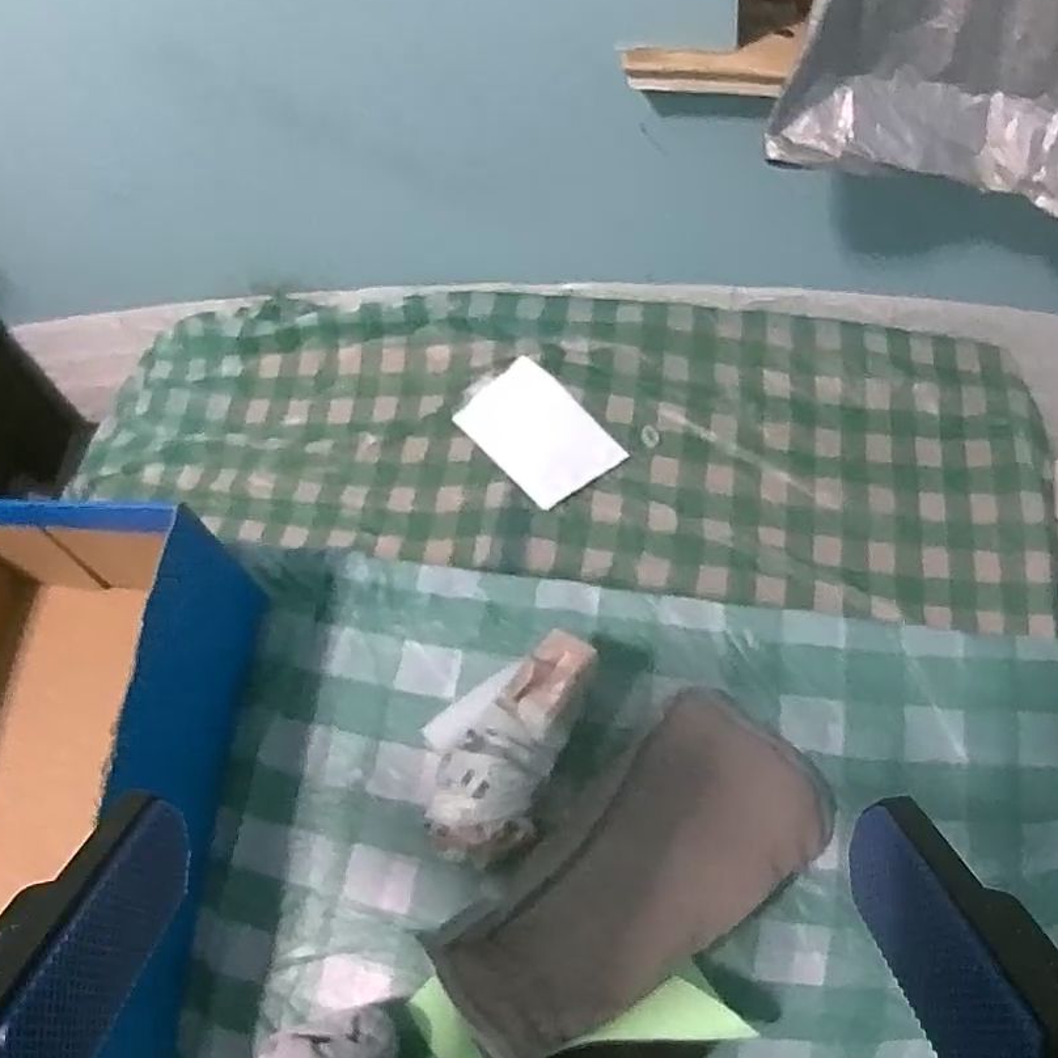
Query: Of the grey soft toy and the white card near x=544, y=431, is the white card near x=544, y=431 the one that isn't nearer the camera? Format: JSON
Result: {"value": "yes"}
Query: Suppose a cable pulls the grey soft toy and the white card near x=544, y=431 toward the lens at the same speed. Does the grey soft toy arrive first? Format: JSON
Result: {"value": "yes"}
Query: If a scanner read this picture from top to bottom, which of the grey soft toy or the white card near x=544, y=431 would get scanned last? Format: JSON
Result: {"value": "the grey soft toy"}
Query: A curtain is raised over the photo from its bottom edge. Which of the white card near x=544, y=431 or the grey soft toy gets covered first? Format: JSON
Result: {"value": "the grey soft toy"}
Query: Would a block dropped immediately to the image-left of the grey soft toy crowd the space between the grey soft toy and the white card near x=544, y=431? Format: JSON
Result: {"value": "no"}
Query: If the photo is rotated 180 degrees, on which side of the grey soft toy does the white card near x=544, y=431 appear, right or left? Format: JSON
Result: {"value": "left"}
